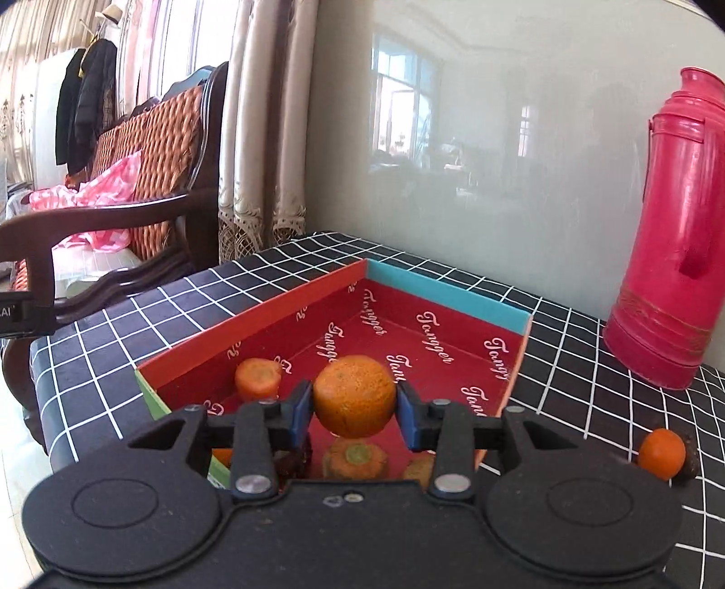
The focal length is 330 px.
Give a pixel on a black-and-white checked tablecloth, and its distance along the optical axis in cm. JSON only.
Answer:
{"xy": [136, 317], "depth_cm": 30.8}

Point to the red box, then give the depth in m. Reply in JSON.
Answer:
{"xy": [290, 295], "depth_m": 0.253}

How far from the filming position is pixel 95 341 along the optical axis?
0.859 ft

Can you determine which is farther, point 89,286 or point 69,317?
point 89,286

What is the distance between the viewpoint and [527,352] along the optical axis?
309 millimetres

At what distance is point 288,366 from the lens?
0.263 metres

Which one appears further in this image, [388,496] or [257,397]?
[257,397]

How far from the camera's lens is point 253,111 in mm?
516

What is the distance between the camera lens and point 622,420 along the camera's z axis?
0.215 m

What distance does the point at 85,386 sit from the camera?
0.681 ft

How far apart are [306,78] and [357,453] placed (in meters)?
0.625

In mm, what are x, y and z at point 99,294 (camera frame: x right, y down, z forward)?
(-550, -27, 572)

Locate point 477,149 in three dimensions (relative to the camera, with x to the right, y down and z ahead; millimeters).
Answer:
(190, -244, 457)

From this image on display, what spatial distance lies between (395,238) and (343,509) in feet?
1.881

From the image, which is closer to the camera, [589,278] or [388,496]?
[388,496]

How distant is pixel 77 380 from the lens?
211 mm

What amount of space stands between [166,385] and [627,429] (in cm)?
35.3

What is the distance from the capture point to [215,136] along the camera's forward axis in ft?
2.124

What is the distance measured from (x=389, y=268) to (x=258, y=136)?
1.347ft

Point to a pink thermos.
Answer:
[671, 236]
